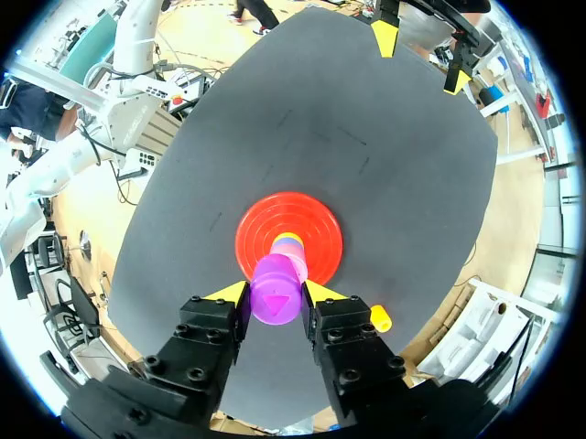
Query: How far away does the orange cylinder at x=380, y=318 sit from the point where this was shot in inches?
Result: 10.4
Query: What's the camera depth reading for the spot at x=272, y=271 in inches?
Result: 4.4
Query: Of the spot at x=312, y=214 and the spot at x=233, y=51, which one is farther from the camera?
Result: spot at x=233, y=51
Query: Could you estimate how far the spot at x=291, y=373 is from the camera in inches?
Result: 12.5
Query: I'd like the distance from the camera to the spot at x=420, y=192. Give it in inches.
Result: 11.2
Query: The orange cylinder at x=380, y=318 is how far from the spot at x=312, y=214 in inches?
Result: 8.6
